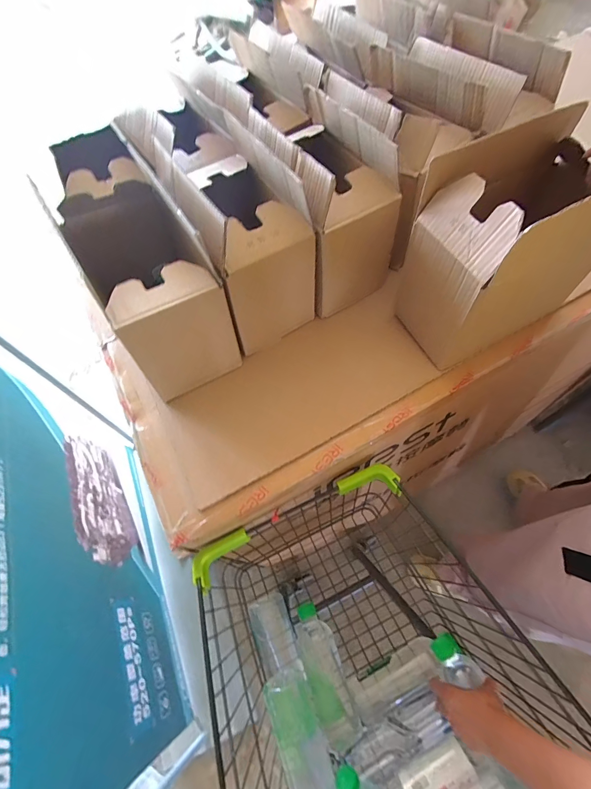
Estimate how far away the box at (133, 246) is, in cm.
50.6
